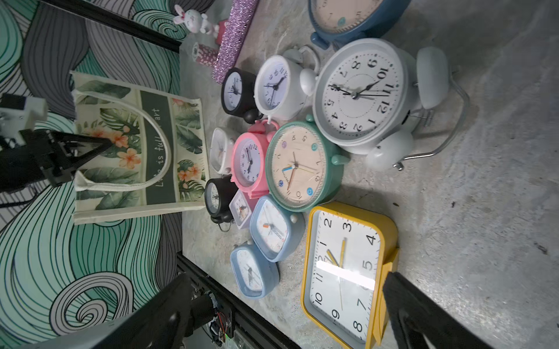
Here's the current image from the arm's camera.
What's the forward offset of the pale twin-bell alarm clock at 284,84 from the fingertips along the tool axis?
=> 10.5 in.
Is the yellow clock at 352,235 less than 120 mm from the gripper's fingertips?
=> No.
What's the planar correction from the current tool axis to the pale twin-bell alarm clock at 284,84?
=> 0.1 in to the left / 2.6 in up.
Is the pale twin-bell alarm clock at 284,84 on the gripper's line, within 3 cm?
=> No.
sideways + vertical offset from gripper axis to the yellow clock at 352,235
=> 3.2 in to the right / 3.2 in down.
